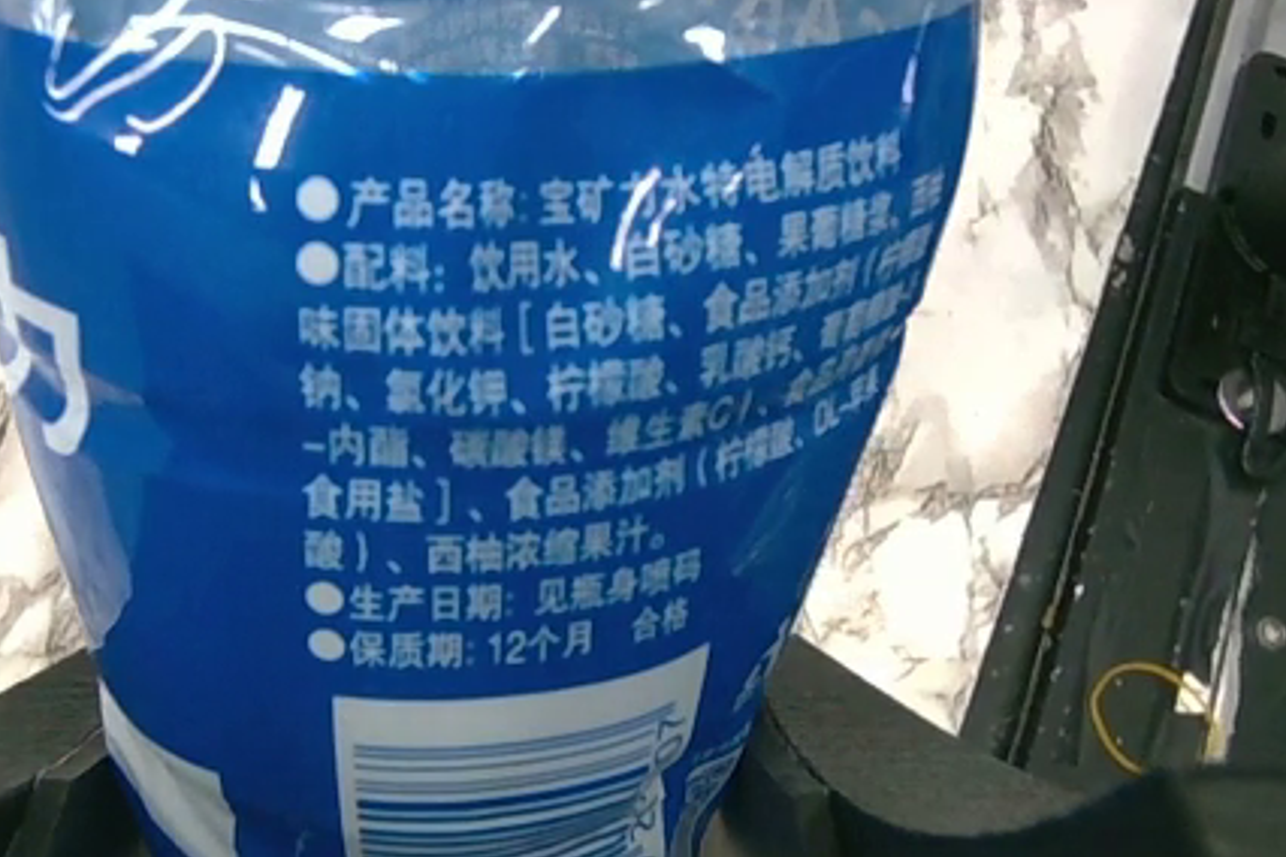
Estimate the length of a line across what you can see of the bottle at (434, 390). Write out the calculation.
Real span ≈ 5.0 cm
Edge pixels: (10, 390), (882, 390)
Span in pixels = 882 - 10 = 872 px
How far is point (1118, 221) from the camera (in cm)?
52.7
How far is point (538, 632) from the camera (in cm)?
6.4
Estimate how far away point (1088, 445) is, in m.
0.485
